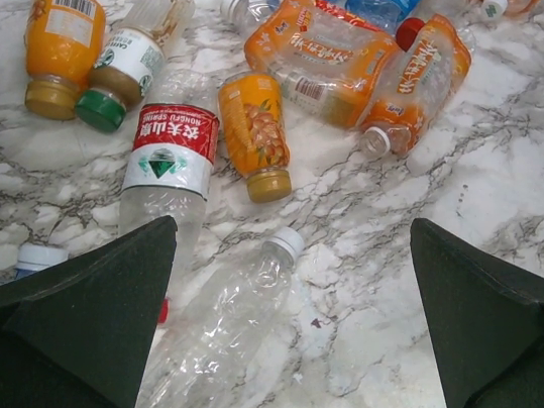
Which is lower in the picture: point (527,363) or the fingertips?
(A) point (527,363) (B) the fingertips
A
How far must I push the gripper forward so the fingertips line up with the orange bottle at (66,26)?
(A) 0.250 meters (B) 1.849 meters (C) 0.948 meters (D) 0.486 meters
A
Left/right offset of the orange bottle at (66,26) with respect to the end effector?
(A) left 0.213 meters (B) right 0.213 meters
A
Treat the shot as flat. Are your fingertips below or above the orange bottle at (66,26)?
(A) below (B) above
A
